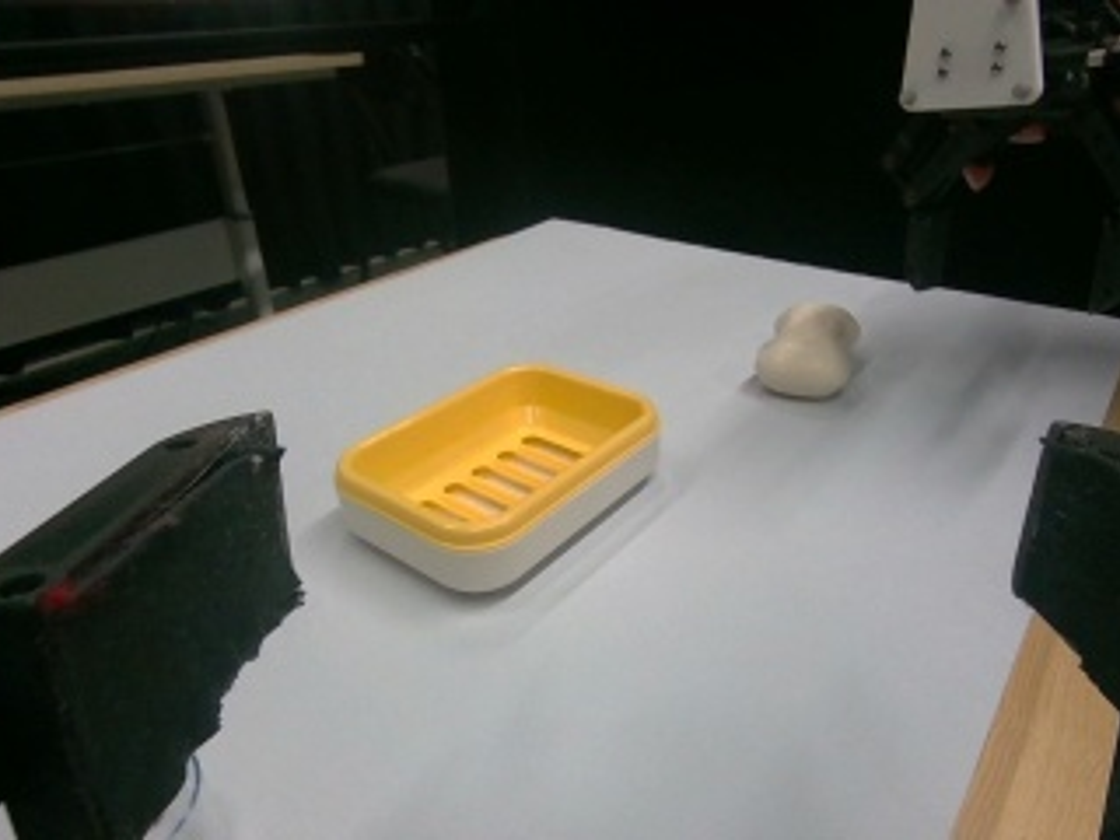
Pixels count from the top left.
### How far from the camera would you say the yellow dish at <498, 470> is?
35.3 centimetres

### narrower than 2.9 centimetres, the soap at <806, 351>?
no

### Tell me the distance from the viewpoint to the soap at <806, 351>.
41.7 centimetres

